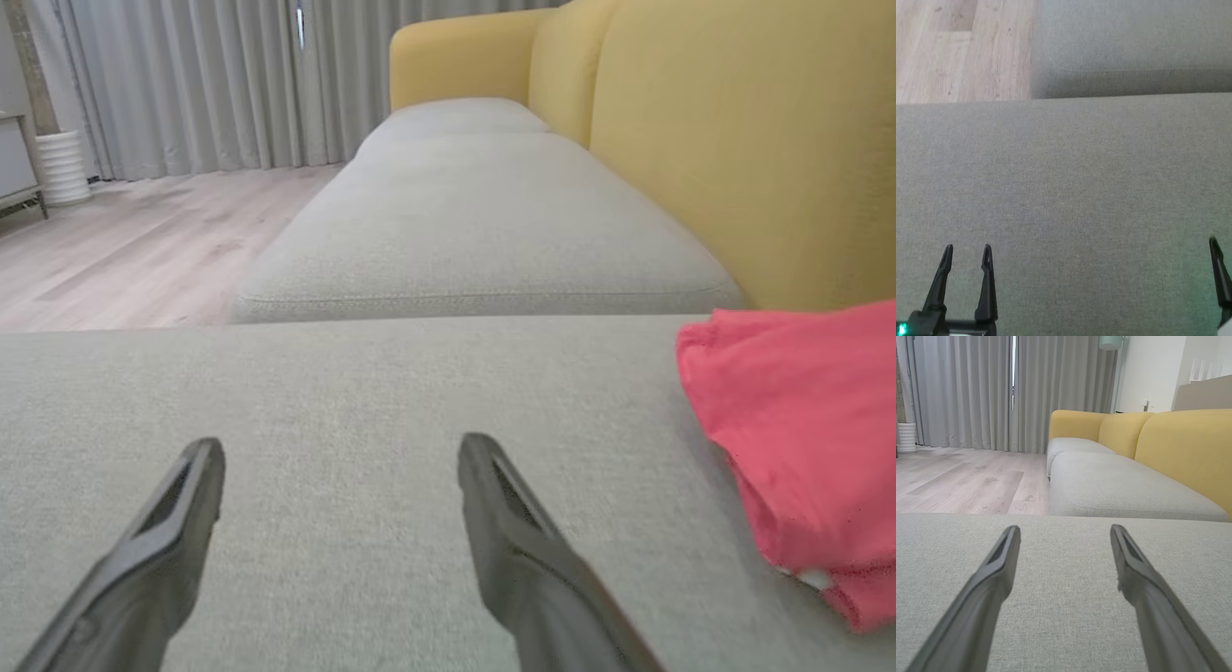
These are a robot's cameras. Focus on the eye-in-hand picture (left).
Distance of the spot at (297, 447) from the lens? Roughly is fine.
0.27 meters
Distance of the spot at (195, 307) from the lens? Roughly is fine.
1.54 meters
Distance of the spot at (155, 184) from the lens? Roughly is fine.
3.38 meters
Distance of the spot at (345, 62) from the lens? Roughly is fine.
3.47 meters
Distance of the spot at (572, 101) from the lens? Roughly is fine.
1.68 meters
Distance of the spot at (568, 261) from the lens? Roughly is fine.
0.64 meters
